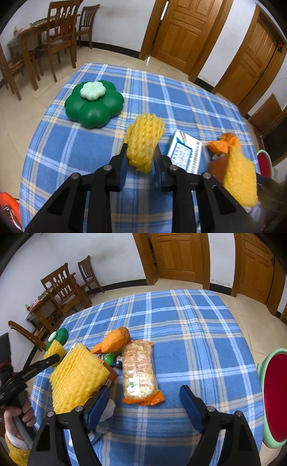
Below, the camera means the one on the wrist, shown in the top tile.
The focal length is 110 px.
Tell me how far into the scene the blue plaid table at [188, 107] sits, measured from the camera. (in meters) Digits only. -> 0.231
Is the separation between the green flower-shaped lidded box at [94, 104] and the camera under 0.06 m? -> no
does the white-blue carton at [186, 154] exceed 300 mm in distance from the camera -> no
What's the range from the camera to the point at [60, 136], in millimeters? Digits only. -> 126
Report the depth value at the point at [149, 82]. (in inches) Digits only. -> 10.0
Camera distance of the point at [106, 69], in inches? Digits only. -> 9.8
